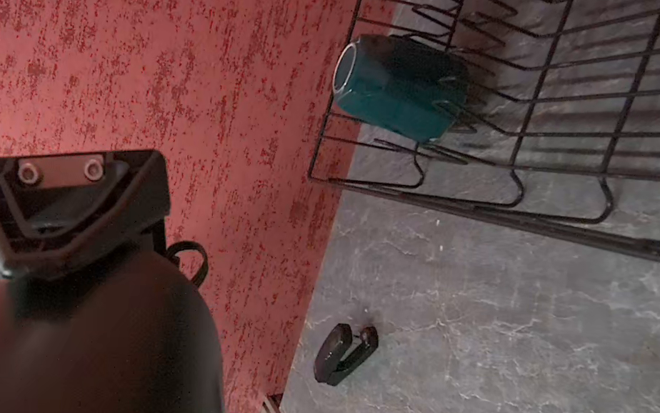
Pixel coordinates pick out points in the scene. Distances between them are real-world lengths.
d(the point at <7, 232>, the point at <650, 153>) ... 40.8 cm.
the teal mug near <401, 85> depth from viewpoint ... 50.9 cm.
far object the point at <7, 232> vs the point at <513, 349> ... The point at <513, 349>.
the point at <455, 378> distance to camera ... 48.1 cm.
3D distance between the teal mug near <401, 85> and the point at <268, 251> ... 38.3 cm.
